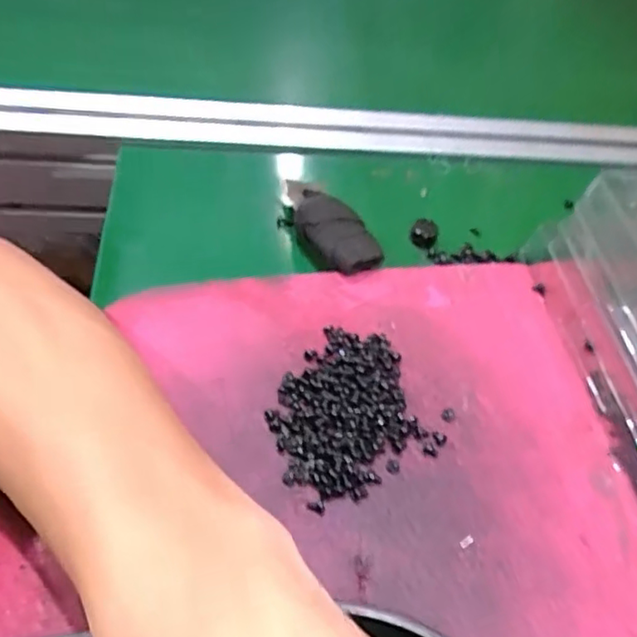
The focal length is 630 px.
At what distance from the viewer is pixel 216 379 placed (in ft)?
0.855

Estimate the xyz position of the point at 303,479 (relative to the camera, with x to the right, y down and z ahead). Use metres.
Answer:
(-0.006, 0.062, 0.241)

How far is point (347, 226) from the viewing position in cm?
31.1

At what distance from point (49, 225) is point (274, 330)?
22.4 centimetres

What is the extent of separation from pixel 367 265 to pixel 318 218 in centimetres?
3.3

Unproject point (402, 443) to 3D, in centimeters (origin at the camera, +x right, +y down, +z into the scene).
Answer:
(3.4, 5.0, 25.5)

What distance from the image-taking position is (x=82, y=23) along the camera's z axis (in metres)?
0.442

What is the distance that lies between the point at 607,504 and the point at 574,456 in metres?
0.022

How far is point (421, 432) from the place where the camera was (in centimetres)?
25.8

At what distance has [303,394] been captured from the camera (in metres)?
0.260

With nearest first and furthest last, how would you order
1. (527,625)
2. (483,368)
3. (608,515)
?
(527,625), (608,515), (483,368)

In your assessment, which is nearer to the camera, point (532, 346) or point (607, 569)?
point (607, 569)

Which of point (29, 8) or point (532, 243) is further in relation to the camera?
point (29, 8)

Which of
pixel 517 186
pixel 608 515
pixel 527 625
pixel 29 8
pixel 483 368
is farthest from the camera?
pixel 29 8

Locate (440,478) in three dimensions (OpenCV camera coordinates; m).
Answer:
(0.048, 0.063, 0.249)

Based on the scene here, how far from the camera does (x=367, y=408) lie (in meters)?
0.256

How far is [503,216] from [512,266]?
3.7cm

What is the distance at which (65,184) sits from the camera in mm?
394

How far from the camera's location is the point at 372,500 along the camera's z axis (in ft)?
0.787

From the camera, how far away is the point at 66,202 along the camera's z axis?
0.407 meters

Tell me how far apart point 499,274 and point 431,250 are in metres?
0.037

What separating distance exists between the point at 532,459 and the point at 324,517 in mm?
91

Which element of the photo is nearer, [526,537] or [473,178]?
[526,537]
